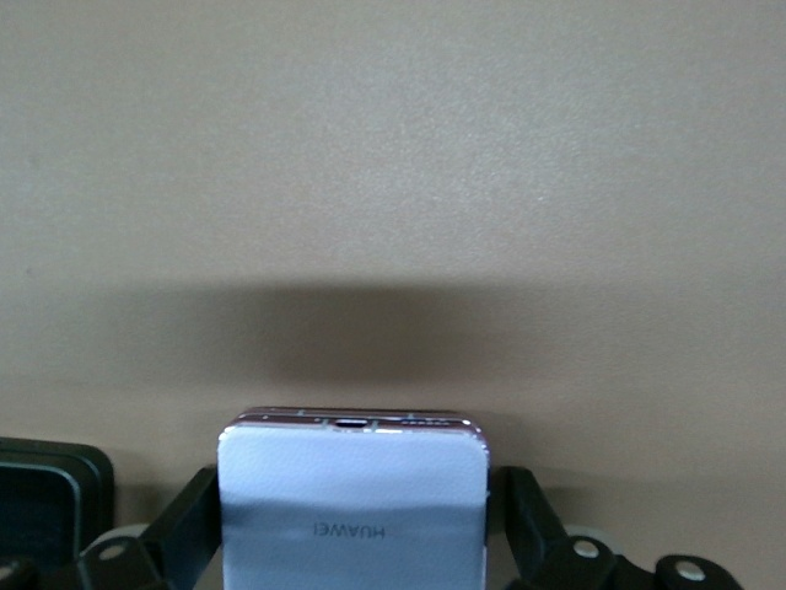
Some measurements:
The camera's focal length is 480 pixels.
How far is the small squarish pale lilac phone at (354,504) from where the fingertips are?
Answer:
1.5 in
